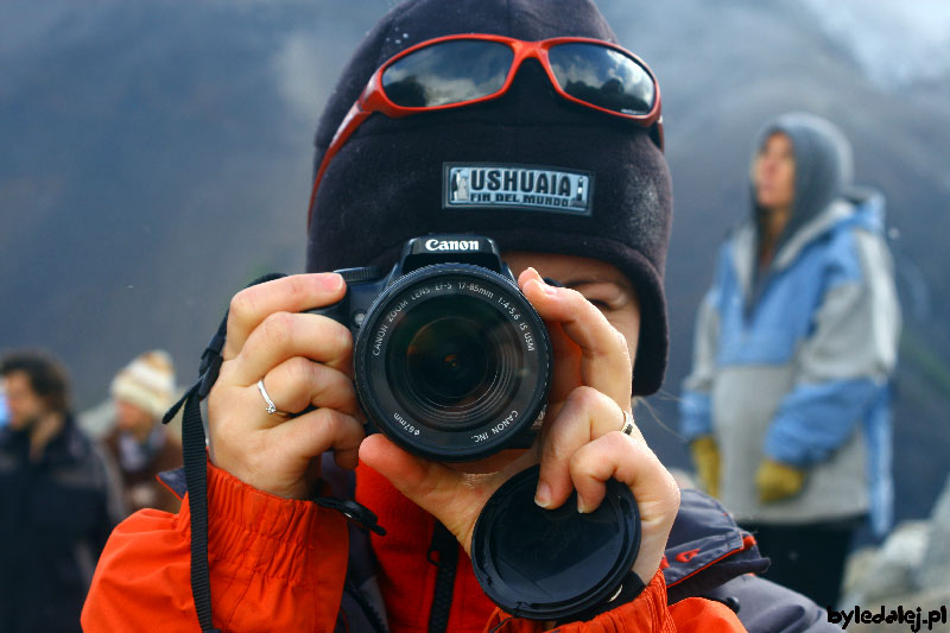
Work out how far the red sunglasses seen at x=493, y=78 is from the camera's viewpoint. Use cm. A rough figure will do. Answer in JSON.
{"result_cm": 63}

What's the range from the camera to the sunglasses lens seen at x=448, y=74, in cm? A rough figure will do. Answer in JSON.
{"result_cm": 63}

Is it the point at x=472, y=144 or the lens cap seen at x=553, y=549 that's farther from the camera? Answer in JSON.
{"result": "point at x=472, y=144"}

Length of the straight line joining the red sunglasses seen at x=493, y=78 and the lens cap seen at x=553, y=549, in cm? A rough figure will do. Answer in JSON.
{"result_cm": 23}

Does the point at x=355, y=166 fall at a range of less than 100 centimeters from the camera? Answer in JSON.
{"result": true}

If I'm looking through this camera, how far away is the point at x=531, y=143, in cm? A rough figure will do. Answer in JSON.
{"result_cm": 63}

